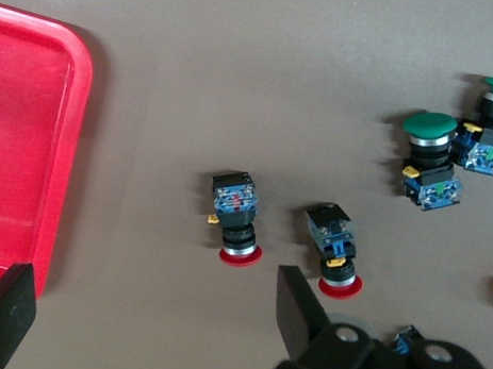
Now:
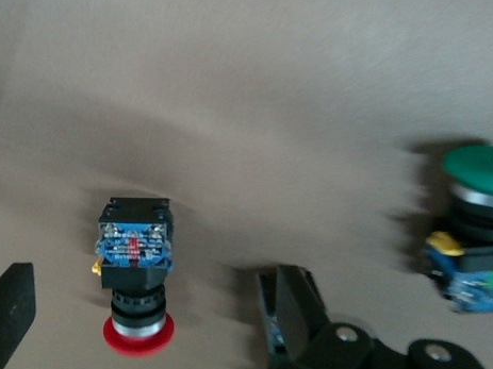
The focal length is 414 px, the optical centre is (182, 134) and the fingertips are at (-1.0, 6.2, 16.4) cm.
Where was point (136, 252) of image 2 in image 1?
[238, 202]
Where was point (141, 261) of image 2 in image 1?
[241, 207]
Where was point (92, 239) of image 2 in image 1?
[204, 204]
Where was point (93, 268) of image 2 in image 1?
[209, 220]
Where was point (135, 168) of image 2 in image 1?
[225, 155]
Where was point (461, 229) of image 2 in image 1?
[418, 162]
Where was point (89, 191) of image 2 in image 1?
[199, 175]
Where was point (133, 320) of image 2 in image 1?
[238, 245]
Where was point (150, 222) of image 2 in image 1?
[244, 184]
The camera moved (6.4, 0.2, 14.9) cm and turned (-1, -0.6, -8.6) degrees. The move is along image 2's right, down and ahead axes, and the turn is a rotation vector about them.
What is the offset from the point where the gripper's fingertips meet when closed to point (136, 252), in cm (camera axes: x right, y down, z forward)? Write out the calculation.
In image 1: (238, 202)
Lens distortion: small
Corrected for the turn = (238, 202) rotated by (1, 0.6, 8.6) degrees = (232, 203)
Disparity in x = 232 - 136 = 96 px
Pixels from centre = 232 - 182 = 50 px
Depth = (focal length * move right - pixels from centre * move ahead) / disparity = (414 * 6.4 - 50 * 14.9) / 96 = (2649.6 - 745) / 96 = 1904.6 / 96 = 19.8 cm
Right of the camera = (x - centre x) * depth / focal length = (136 - 182) * 19.8 / 414 = -2.2 cm
Down from the camera = (y - centre y) * depth / focal length = (252 - 134) * 19.8 / 414 = 5.6 cm
From the fingertips = (right, down, depth) - fingertips = (-2.2, 5.6, 19.8) - (-1.0, 6.2, 16.4) = (-1.2, -0.6, 3.4) cm
If I closed now, would that point be between the fingertips? no
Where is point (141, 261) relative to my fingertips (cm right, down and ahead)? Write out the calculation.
In image 1: (241, 207)
Lens distortion: small
Corrected for the turn = (241, 207) rotated by (1, 0.6, 8.6) degrees = (234, 208)
Disparity in x = 234 - 141 = 93 px
Pixels from centre = 234 - 182 = 52 px
Depth = (focal length * move right - pixels from centre * move ahead) / disparity = (414 * 6.4 - 52 * 14.9) / 93 = (2649.6 - 774.8) / 93 = 1874.8 / 93 = 20.2 cm
Right of the camera = (x - centre x) * depth / focal length = (141 - 182) * 20.2 / 414 = -2.0 cm
Down from the camera = (y - centre y) * depth / focal length = (261 - 134) * 20.2 / 414 = 6.2 cm
From the fingertips = (right, down, depth) - fingertips = (-2.0, 6.2, 20.2) - (-1.0, 6.2, 16.4) = (-1.0, 0.0, 3.8) cm
If I closed now, would that point be between the fingertips? no
